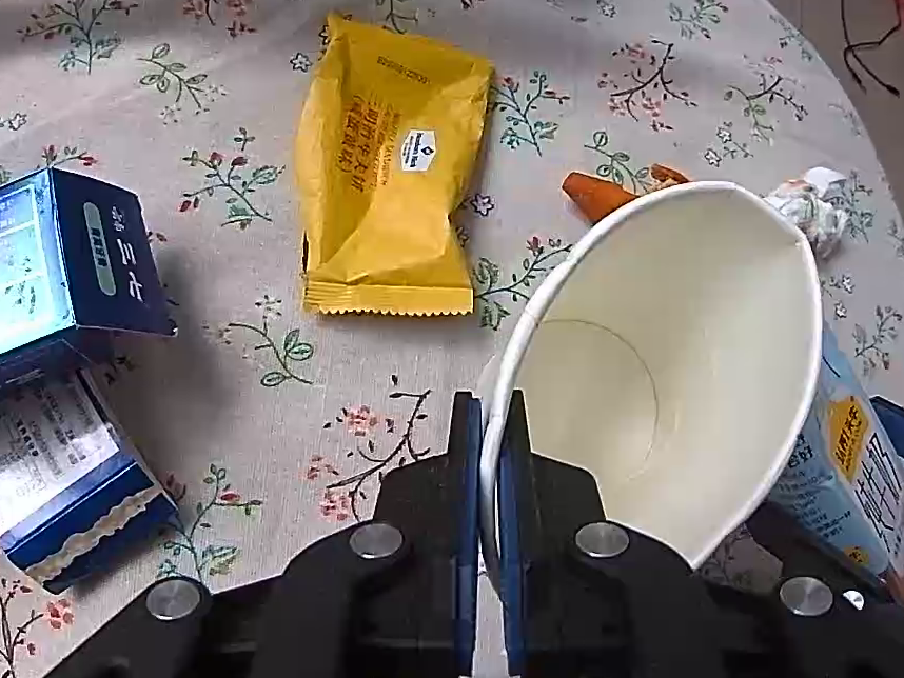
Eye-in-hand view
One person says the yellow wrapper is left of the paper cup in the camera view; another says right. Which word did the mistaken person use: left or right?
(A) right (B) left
A
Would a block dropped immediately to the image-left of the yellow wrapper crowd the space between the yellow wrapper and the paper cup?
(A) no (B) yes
A
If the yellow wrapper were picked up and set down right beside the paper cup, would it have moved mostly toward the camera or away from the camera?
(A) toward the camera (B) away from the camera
A
